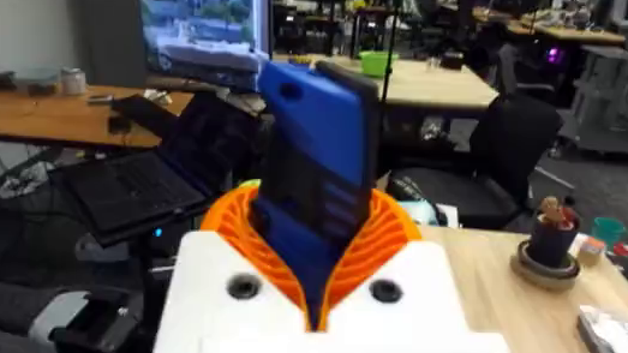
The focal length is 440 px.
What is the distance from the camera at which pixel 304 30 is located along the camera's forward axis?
2782 millimetres

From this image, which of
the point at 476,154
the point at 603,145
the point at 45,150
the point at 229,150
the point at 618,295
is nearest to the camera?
the point at 618,295

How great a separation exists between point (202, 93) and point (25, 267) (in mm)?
1266

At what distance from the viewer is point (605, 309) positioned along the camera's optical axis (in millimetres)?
750

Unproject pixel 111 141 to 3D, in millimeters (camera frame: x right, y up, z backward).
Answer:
(-627, 110, -1337)

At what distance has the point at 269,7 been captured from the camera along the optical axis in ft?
4.240

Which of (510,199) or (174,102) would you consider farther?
(510,199)

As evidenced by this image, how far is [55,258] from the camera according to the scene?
6.030ft

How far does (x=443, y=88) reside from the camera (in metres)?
2.291

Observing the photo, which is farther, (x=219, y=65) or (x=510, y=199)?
(x=510, y=199)

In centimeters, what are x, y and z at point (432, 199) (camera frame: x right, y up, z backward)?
(49.7, -9.8, -185.8)

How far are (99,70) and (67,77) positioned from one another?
3.988 ft

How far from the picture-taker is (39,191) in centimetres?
225.8

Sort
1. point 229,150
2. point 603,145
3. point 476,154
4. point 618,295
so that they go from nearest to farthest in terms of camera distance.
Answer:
point 618,295, point 229,150, point 476,154, point 603,145

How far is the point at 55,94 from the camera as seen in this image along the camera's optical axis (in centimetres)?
166.4

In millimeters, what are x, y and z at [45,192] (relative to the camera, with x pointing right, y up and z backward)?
(-1403, -84, -2252)

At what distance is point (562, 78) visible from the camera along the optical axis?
165.14 inches

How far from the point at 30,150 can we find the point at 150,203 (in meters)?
2.050

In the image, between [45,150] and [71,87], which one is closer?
[71,87]

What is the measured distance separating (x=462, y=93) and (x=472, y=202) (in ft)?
2.162

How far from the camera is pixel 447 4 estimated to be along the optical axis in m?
5.920

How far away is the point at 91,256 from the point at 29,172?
873mm

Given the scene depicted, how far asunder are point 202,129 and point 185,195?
0.655 feet
